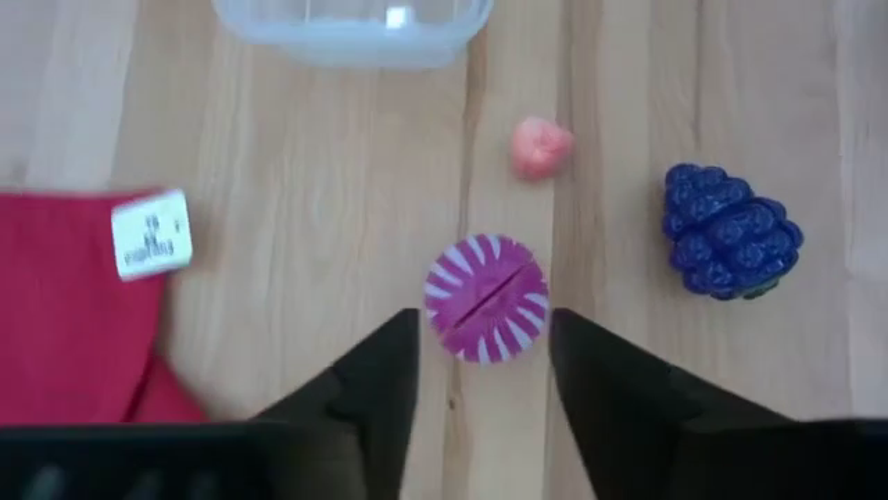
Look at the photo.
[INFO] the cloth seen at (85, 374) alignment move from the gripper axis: left 184 mm / down 72 mm
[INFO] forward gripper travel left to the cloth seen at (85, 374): 84 mm
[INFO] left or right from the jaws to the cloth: left
